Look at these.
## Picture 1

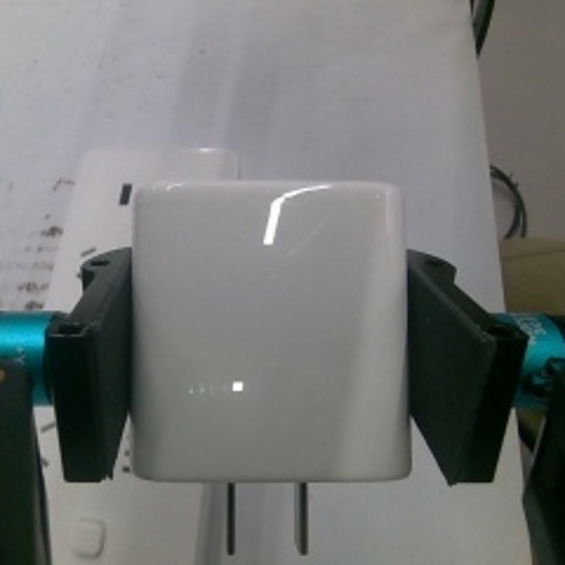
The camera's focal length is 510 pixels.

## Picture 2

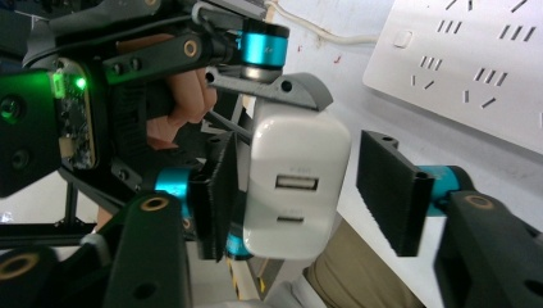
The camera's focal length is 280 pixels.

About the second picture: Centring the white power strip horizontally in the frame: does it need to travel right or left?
Left
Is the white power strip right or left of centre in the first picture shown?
Left
